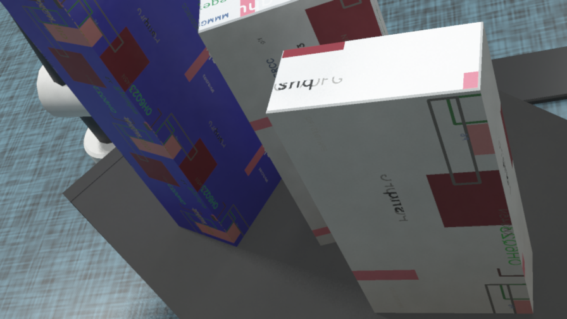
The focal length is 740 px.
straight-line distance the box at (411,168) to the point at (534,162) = 16.9 centimeters
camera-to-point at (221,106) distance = 45.3 centimeters
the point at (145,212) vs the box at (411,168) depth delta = 23.2 centimeters
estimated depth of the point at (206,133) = 44.8 centimeters
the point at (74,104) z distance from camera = 88.3 centimeters
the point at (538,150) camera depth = 45.9 centimeters
